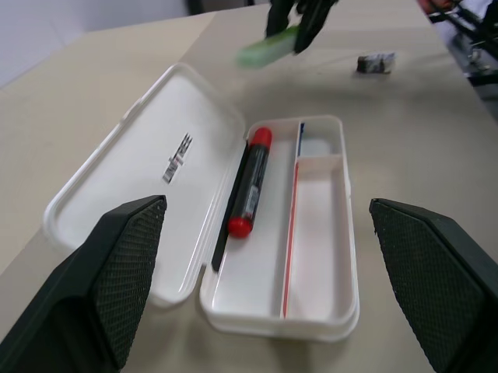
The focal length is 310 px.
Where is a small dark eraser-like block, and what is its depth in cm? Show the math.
Location: (372, 64)
Edges: (357, 63), (394, 63)
Size in the image = 394 − 357 = 37 px
Actual size ≈ 3.9 cm
Distance from the camera = focal length × actual size ÷ size in the image = 310 × 3.9 ÷ 37 = 32.7 cm
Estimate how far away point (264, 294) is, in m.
0.173
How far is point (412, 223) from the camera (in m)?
0.078
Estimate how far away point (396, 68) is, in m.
0.349
